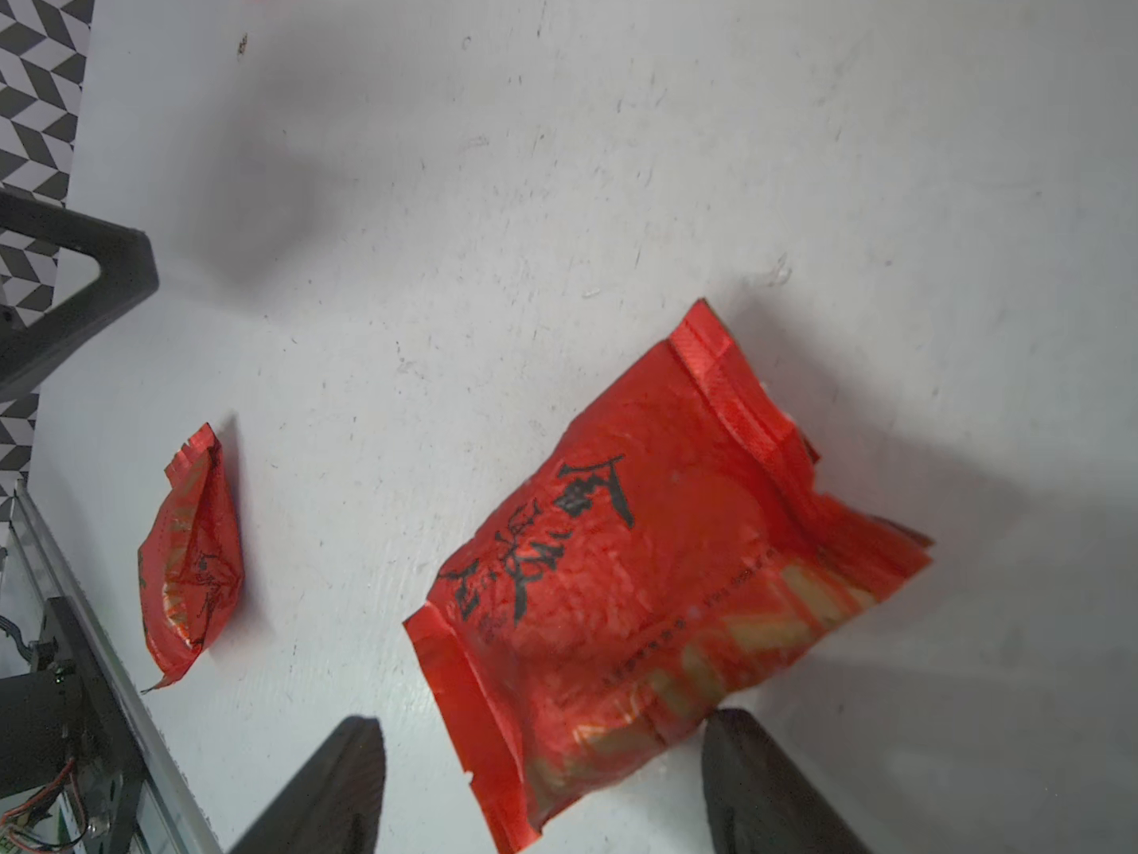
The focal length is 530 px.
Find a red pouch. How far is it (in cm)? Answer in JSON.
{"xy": [663, 569], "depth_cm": 8.9}
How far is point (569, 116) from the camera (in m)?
0.134
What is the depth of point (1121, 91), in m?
0.077
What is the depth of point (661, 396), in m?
0.098
